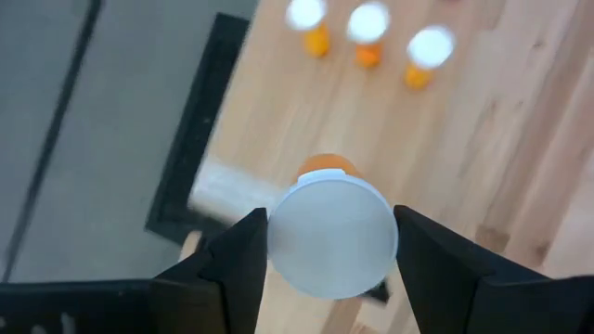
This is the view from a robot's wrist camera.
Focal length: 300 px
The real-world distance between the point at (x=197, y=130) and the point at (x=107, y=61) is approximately 938 millimeters.
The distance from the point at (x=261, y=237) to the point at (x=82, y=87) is 1675 millimeters.
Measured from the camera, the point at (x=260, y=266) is 92 millimeters away.
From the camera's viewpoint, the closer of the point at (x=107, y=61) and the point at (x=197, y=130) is the point at (x=197, y=130).
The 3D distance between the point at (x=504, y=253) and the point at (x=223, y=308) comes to 417 millimeters.
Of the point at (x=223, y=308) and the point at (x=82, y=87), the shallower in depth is the point at (x=223, y=308).
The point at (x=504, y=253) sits 372 millimeters from the camera.
